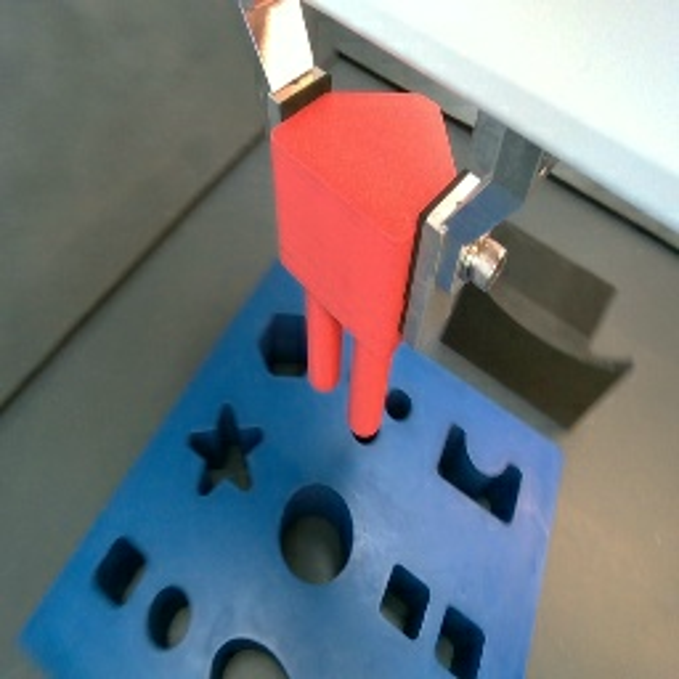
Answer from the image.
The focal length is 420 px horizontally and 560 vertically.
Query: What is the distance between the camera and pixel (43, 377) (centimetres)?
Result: Roughly 31.2 centimetres.
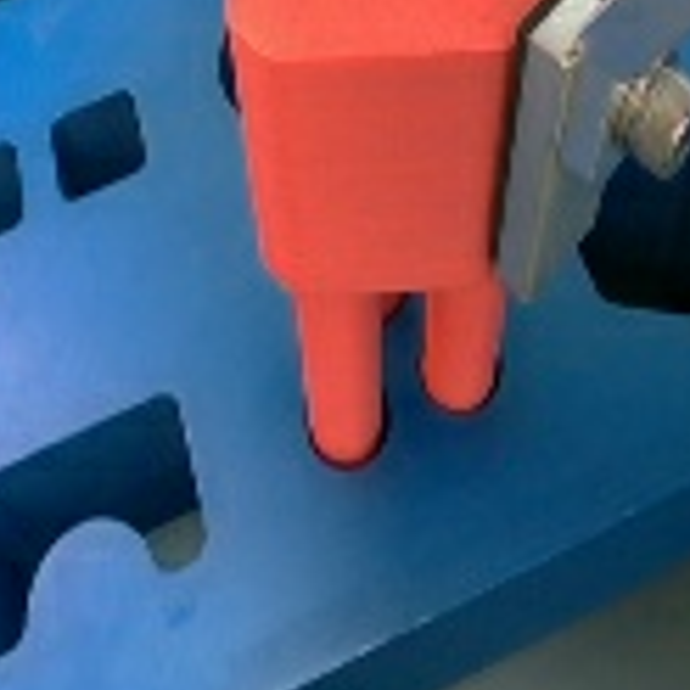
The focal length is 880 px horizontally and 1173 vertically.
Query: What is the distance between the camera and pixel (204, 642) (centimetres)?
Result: Roughly 17.5 centimetres.
